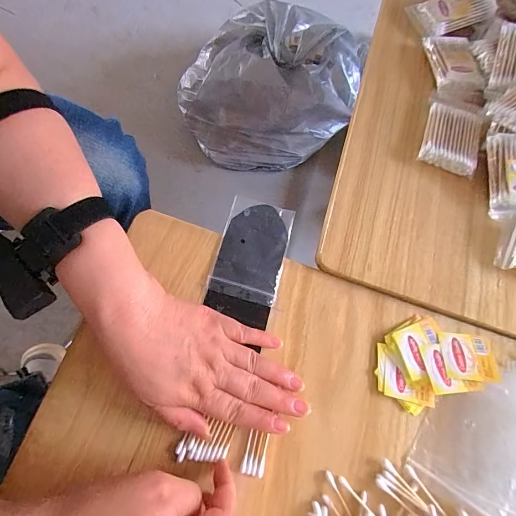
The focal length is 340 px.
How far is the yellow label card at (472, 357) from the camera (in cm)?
29.6
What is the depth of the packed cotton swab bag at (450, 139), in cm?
36.9
